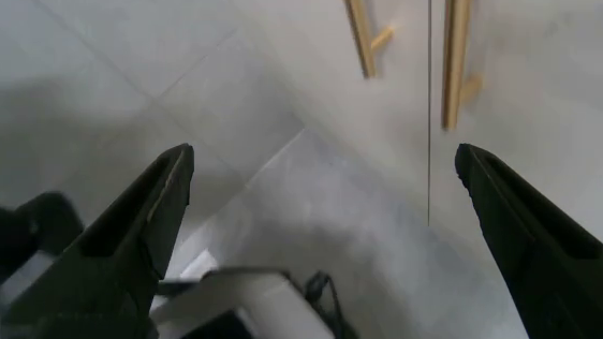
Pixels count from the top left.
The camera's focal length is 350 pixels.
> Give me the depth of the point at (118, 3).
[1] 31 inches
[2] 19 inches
[2]
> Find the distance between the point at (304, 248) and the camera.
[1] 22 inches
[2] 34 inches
[2]
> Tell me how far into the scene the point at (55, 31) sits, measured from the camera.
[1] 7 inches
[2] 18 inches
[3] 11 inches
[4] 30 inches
[2]
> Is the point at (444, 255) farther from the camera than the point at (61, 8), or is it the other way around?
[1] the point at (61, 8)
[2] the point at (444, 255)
[2]
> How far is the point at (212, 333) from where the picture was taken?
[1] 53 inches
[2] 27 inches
[2]
